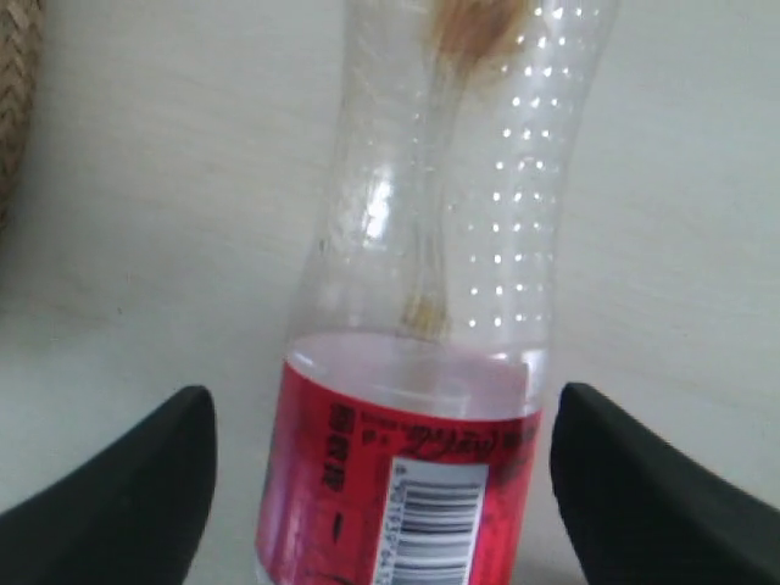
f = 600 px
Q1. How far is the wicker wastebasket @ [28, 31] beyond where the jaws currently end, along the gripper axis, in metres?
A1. 0.082m

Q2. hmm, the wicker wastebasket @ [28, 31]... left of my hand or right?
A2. left

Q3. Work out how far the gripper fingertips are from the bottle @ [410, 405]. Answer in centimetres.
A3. 0.9cm

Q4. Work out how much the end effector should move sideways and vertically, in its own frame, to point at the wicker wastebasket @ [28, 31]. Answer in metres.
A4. 0.100m to the left and 0.075m up

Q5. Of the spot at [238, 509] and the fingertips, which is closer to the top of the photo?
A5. the fingertips

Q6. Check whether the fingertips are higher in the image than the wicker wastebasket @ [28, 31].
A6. no

